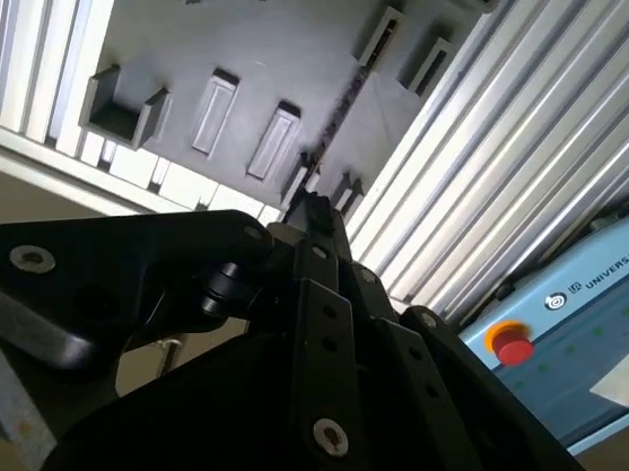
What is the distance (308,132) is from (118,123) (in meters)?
0.127

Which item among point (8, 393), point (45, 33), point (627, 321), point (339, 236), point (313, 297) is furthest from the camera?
point (627, 321)

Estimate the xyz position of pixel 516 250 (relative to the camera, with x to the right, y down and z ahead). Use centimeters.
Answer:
(17.1, 1.2, 38.2)

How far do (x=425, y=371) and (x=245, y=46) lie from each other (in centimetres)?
25.5

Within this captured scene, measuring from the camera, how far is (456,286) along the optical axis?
40.0cm

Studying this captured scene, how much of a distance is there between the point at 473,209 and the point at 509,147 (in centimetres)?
5.4

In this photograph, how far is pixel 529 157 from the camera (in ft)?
1.117

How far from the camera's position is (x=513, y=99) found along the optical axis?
0.318 meters

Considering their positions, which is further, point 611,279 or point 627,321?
point 627,321

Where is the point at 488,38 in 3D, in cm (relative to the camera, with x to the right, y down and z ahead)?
(11.4, -12.9, 29.7)

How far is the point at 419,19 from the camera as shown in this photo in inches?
11.13

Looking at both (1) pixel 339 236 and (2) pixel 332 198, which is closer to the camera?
(1) pixel 339 236

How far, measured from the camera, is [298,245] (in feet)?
0.393

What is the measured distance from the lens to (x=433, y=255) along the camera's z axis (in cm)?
38.2

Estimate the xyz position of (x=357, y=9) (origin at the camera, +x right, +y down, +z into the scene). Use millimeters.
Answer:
(27, -140, 278)

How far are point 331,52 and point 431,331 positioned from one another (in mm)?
230

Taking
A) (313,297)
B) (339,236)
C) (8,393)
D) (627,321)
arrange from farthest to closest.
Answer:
1. (627,321)
2. (339,236)
3. (313,297)
4. (8,393)

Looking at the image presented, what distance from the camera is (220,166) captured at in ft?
1.065

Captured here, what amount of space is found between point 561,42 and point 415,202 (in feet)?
0.471

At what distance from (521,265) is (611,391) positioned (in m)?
0.163

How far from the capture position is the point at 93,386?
0.220 feet

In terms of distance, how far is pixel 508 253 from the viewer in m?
0.383

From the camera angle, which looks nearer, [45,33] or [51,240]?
[51,240]
